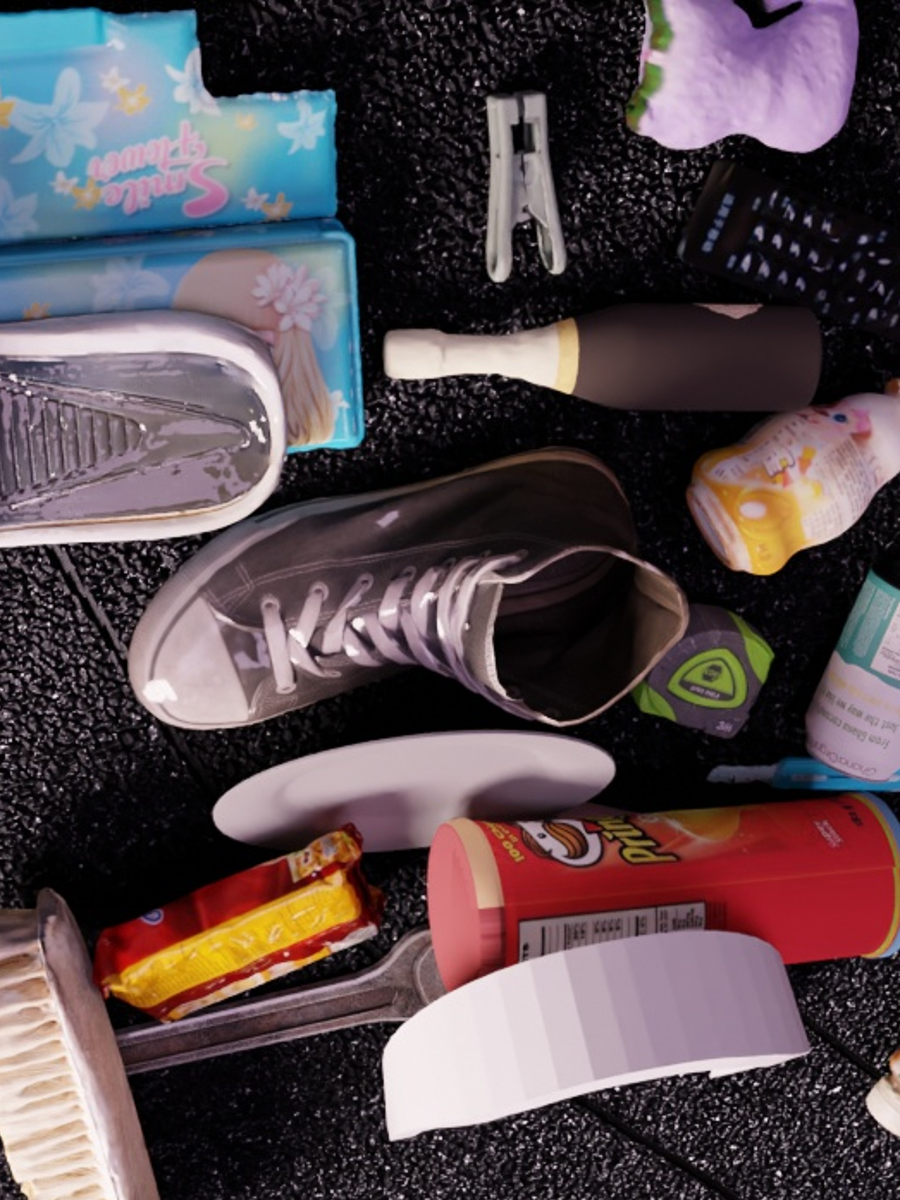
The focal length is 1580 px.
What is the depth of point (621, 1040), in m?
0.715
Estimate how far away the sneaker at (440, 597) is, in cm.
66.9
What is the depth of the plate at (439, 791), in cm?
70.3
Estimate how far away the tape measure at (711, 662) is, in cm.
75.9
